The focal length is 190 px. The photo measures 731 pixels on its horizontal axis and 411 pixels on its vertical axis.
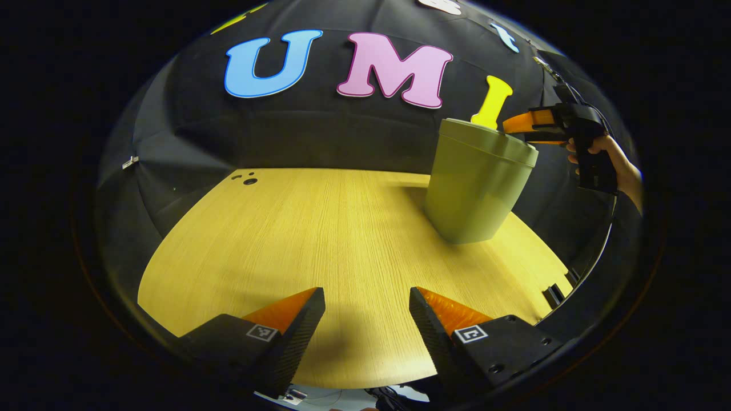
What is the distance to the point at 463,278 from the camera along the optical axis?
0.969 ft

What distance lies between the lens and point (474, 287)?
0.277m

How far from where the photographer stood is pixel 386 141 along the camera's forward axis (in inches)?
22.64

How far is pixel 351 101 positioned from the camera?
47.0cm

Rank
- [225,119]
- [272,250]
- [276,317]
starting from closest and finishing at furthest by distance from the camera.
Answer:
[276,317] → [272,250] → [225,119]

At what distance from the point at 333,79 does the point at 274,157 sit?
374 millimetres

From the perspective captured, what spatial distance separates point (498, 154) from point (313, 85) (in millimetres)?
532

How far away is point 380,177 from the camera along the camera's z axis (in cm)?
65.1

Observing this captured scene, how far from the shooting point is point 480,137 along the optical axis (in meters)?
0.238

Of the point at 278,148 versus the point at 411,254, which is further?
the point at 278,148

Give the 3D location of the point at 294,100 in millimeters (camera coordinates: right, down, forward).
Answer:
(-219, -388, 445)

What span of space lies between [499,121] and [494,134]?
0.465 m

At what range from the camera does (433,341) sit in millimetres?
76

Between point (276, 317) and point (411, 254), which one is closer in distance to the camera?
point (276, 317)

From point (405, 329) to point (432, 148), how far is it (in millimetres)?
625

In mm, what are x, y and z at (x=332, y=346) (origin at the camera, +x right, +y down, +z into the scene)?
(-44, 210, 179)

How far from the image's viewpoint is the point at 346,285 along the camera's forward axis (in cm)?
27.6

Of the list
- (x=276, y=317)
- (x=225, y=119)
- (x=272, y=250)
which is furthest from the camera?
(x=225, y=119)

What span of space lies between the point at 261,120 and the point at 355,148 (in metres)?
0.353

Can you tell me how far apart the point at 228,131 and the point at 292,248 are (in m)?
0.553

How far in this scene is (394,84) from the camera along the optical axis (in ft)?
1.380

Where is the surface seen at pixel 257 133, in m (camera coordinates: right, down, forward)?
(-0.373, -0.301, 0.501)

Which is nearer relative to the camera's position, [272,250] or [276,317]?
[276,317]
